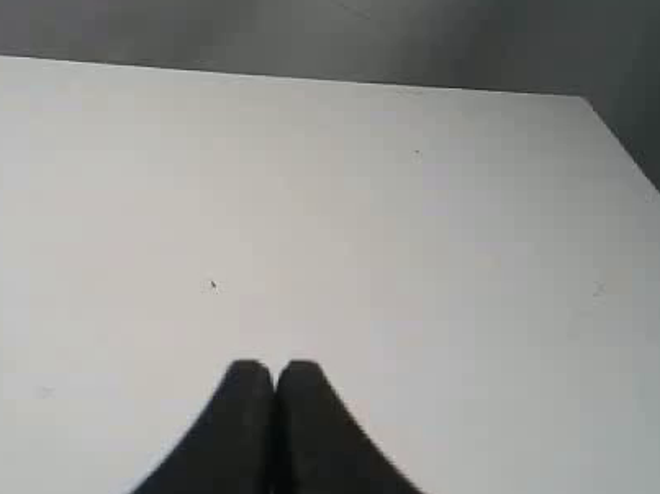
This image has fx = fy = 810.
Q1. Check whether the distance from the camera to the surface at (636, 7) exceeds 70 cm. Reply YES or NO.
A1. YES

Q2. Compared with the surface at (390, 208), is the surface at (326, 426) closer to the camera? Reply YES or NO.
A2. YES

Q3. What's the distance to the surface at (249, 300) from the camera position? In cm, please. No need to be exact. Leave out the unit.
A3. 43

Q4. So is the surface at (632, 262) further from the camera than 100 cm, would you say? Reply YES or NO.
A4. NO

Q5. Tell me the distance between the camera and the surface at (323, 108). In cm, please. No need to be exact. Leave out the unit.
A5. 64

